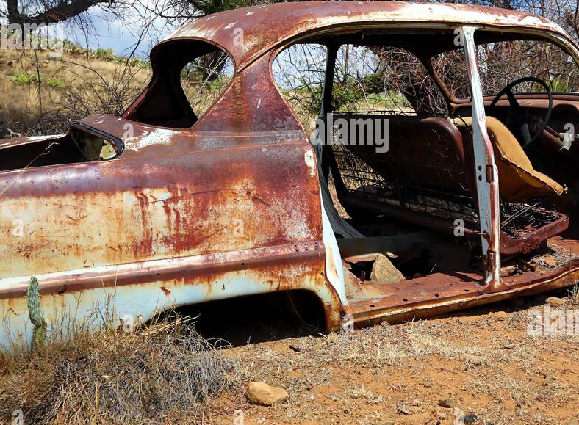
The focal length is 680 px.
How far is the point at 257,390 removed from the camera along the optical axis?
2999mm

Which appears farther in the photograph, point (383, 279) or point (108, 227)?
point (383, 279)

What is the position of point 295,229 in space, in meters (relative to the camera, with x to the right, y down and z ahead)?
(0.03, 0.08, 3.28)

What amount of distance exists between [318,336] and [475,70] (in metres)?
1.71

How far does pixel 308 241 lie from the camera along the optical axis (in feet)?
10.8

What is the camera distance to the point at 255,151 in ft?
10.6

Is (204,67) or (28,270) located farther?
(204,67)

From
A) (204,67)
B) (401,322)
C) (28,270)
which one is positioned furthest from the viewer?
(204,67)

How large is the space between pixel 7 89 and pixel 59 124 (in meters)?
6.94

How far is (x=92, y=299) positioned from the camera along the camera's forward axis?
292 centimetres

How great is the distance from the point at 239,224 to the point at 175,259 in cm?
33

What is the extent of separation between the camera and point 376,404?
9.80ft

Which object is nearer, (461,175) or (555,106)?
(461,175)

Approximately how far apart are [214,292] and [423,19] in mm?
1869

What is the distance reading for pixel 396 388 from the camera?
10.2 feet

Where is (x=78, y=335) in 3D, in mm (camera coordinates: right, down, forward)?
(-858, 501, 2905)

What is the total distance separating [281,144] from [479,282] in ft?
4.97

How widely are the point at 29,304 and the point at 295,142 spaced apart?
136cm

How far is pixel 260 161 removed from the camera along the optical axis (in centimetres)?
321

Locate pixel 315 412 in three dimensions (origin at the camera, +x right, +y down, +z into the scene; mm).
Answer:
(115, 842, 2929)

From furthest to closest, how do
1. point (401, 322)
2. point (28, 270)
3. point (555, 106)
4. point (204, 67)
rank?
point (204, 67), point (555, 106), point (401, 322), point (28, 270)

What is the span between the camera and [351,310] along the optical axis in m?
3.54

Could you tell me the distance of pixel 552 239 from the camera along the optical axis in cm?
509
